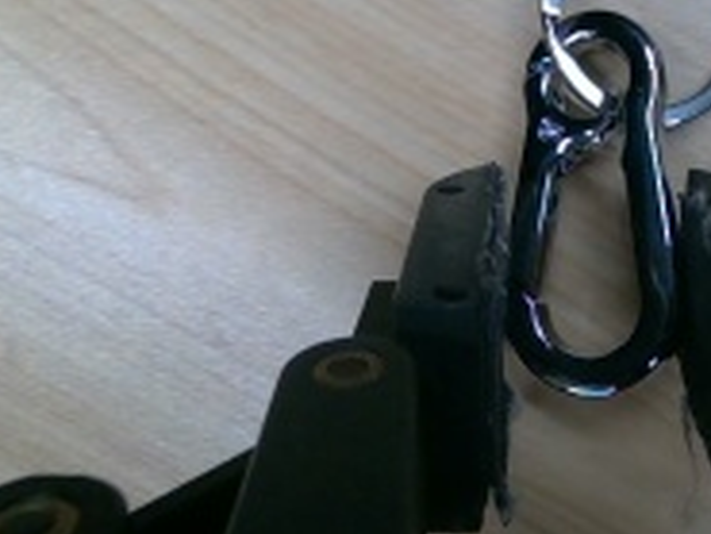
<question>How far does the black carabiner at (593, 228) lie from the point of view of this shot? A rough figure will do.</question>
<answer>around 97 mm</answer>
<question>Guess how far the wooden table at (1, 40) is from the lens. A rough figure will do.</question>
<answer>around 122 mm</answer>
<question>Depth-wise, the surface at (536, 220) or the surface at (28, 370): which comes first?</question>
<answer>the surface at (536, 220)</answer>
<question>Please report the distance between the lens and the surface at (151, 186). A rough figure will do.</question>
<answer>around 121 mm</answer>
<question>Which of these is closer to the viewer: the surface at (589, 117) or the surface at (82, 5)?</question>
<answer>the surface at (589, 117)</answer>
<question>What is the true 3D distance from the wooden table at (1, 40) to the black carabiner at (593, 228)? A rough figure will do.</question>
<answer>around 84 mm</answer>
